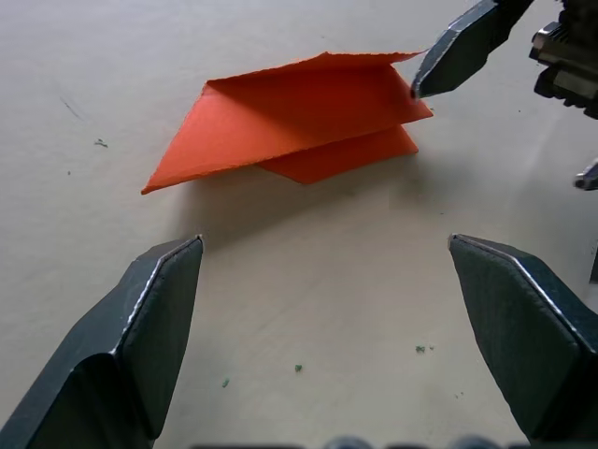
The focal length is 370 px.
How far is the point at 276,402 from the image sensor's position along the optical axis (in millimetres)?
116

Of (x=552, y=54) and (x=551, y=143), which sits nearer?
(x=552, y=54)

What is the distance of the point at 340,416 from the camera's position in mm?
120

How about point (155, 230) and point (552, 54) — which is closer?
point (155, 230)

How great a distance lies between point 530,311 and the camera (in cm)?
6.8

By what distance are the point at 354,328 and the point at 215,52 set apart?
16.0 centimetres

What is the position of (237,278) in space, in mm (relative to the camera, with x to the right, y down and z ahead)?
(-23, 21, 136)

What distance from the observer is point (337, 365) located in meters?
0.13

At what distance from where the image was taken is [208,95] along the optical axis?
14.3 cm

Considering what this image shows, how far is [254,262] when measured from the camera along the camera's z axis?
142 millimetres

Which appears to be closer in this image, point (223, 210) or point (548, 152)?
point (223, 210)

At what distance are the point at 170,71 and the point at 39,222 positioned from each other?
0.10m

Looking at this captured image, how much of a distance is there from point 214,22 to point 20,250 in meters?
0.16

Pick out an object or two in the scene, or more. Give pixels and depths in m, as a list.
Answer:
- sheet [299,130]: 0.152 m

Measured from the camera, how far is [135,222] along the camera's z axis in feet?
0.44

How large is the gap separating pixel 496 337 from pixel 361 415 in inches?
2.46

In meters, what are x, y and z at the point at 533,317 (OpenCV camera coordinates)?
(0.043, 0.018, 0.068)

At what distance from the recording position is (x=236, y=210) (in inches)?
6.01
